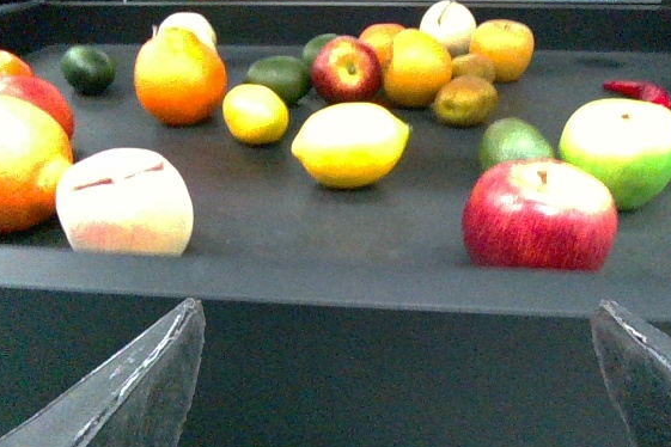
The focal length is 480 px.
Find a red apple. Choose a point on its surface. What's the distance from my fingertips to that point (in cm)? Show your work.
Where the fingertips would meet: at (392, 318), depth ≈ 10.0 cm
Red apple: at (540, 215), depth ≈ 23.3 cm
Forward = object depth - fingertip depth = 23.3 - 10.0 = 13.3 cm
Right of the fingertips ≈ 8.3 cm
Down from the fingertips ≈ -2.1 cm
Distance = √(forward² + right² + down²) = √(13.3² + 8.3² + (-2.1)²) = 15.8 cm
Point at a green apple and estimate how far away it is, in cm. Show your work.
Location: (622, 149)
Edges: (583, 106), (670, 181)
Apparent span = √((670 - 583)² + (181 - 106)²) = 115 px
True span ≈ 8.0 cm
Depth = focal length × true span / apparent span = 480 × 8.0 / 115 = 33.4 cm
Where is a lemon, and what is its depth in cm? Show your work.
Location: (351, 145)
Edges: (320, 184), (379, 104)
Apparent span = √((379 - 320)² + (184 - 104)²) = 99 px
True span ≈ 8.1 cm
Depth = focal length × true span / apparent span = 480 × 8.1 / 99 = 39.3 cm
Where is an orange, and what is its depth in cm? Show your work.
Location: (180, 74)
Edges: (150, 114), (205, 45)
Apparent span = √((205 - 150)² + (114 - 45)²) = 88 px
True span ≈ 9.3 cm
Depth = focal length × true span / apparent span = 480 × 9.3 / 88 = 50.7 cm
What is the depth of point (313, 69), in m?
0.537
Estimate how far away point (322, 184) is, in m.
0.395
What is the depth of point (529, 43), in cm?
62.8
